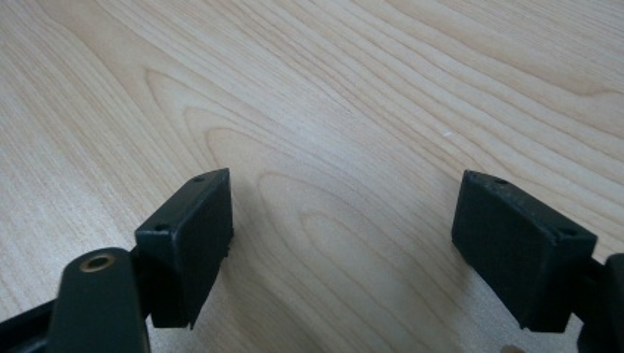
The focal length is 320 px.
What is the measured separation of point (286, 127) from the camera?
5.03 inches

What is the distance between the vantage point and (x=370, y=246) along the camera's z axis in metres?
0.106

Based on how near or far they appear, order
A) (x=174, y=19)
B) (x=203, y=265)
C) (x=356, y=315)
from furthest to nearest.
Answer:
(x=174, y=19), (x=356, y=315), (x=203, y=265)

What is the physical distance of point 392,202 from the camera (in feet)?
0.370

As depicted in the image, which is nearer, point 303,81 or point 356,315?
point 356,315

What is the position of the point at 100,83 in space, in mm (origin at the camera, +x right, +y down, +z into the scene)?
(-93, -41, 140)

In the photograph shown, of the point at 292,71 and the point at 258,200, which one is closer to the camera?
the point at 258,200

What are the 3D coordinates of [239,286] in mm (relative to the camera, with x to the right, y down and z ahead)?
(-23, 35, 101)

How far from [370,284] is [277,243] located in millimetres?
33

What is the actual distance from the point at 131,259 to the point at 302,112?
0.087 meters

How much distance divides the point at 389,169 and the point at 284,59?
0.070 m

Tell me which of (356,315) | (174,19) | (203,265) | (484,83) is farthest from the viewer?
(174,19)

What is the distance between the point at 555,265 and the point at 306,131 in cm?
8.9

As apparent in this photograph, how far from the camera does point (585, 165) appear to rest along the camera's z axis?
11.9 cm

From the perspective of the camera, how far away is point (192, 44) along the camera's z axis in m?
0.150

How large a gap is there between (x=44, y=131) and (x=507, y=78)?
19.5 cm

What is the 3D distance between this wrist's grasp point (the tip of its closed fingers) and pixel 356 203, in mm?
8

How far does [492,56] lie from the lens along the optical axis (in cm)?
14.5

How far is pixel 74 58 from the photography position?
0.147 meters

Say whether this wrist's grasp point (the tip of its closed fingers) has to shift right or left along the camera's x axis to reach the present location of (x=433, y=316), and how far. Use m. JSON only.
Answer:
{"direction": "right", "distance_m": 0.028}

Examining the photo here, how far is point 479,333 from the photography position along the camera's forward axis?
0.094m

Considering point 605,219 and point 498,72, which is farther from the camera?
point 498,72

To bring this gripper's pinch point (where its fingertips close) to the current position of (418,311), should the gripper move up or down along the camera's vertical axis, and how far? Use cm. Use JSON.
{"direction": "down", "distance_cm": 3.5}

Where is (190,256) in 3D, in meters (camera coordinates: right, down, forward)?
(-0.026, 0.017, 0.068)

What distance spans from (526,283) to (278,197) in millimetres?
75

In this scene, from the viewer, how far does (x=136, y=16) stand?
0.526ft

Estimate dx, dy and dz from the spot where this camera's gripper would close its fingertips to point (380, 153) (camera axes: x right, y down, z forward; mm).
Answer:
(17, -15, 9)
